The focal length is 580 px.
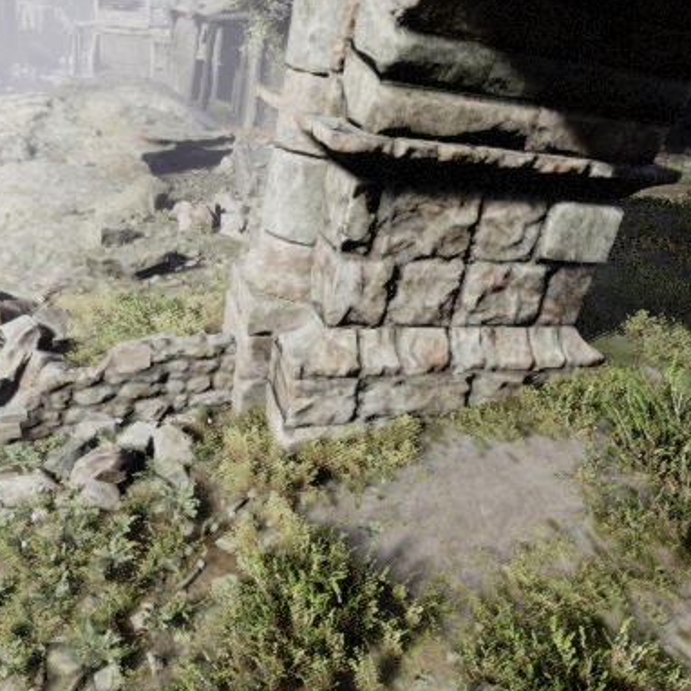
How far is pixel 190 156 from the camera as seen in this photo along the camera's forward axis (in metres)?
16.3

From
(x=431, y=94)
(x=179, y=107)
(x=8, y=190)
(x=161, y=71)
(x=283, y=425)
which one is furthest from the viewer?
(x=161, y=71)

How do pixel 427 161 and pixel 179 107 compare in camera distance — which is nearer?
pixel 427 161

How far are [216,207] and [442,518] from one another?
27.2 feet

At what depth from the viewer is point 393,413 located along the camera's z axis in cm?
505

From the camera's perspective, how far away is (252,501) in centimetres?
451

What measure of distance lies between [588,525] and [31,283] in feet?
25.5

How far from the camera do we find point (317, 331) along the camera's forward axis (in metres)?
4.67

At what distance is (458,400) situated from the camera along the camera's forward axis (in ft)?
17.2

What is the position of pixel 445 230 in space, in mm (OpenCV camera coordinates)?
(787, -920, 4515)

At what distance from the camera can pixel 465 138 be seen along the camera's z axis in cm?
398

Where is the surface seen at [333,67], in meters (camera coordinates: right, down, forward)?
(-0.09, -2.04, 4.03)

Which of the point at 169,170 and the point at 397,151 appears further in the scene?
the point at 169,170

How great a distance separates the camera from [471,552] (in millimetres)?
3991

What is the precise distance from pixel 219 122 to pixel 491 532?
29.4 metres

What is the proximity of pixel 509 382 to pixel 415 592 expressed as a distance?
2225 millimetres

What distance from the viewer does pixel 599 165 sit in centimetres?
442

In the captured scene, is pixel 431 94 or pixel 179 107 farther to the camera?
pixel 179 107

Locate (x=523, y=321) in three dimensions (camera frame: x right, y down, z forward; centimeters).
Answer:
(160, -25, 530)

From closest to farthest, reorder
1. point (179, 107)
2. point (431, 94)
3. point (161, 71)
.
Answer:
point (431, 94), point (179, 107), point (161, 71)

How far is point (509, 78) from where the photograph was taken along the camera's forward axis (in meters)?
3.77

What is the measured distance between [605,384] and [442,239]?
2134 mm

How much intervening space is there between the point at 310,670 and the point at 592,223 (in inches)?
154
